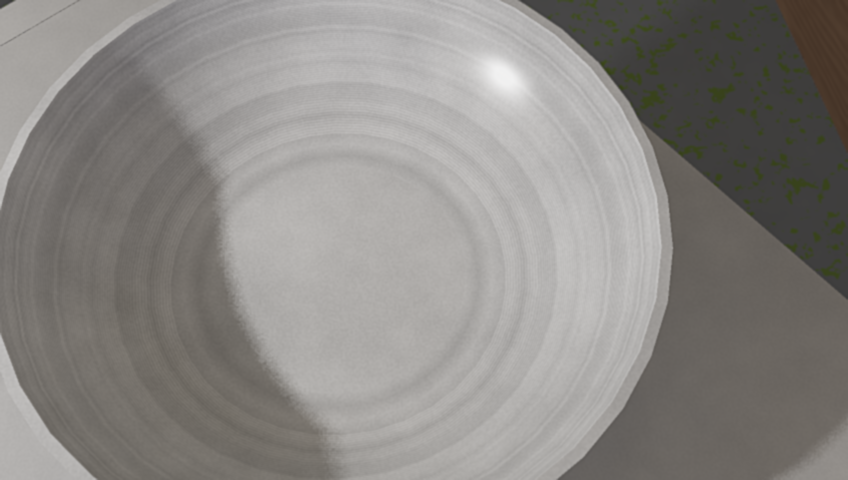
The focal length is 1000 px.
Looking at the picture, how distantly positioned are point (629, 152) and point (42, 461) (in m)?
0.186

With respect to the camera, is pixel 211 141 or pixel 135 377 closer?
pixel 135 377

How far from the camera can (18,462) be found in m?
0.279

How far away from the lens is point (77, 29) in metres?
0.350

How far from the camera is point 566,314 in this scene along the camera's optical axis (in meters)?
0.284

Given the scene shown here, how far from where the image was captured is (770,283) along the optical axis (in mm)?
306

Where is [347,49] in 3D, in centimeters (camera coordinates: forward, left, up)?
(32.2, 2.5, 6.1)

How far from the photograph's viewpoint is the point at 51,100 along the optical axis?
11.23 inches

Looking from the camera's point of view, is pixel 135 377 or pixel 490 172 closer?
pixel 135 377

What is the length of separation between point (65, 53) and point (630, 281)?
20.8 centimetres

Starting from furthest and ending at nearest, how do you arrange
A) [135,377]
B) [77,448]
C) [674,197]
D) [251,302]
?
[674,197] → [251,302] → [135,377] → [77,448]

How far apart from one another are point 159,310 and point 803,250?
731mm

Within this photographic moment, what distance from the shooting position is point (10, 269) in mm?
266

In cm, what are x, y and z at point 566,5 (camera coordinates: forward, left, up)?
(102.4, -14.6, 24.0)

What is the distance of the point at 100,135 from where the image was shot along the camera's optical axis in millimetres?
299

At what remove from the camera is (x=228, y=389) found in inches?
11.19

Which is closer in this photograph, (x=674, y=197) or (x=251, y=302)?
(x=251, y=302)

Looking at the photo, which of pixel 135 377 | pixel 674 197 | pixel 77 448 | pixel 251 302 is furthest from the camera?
pixel 674 197

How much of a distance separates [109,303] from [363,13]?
0.390 ft

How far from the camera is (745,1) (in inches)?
40.48

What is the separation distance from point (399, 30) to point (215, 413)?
13.2cm

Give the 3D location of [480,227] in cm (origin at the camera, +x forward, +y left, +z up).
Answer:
(31.0, -1.7, 0.4)
